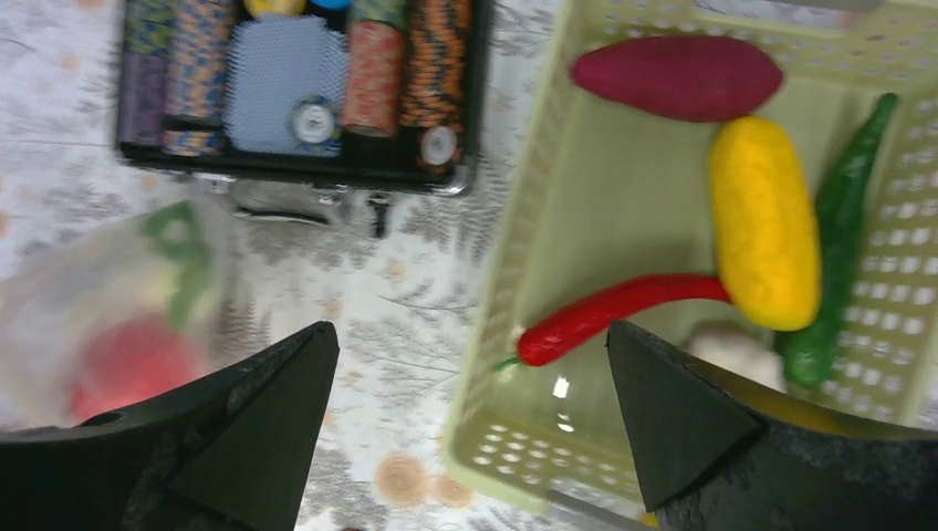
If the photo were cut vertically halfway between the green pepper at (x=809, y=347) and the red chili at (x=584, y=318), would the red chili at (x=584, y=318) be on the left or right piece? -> left
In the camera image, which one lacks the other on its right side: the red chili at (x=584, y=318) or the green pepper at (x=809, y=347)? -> the green pepper
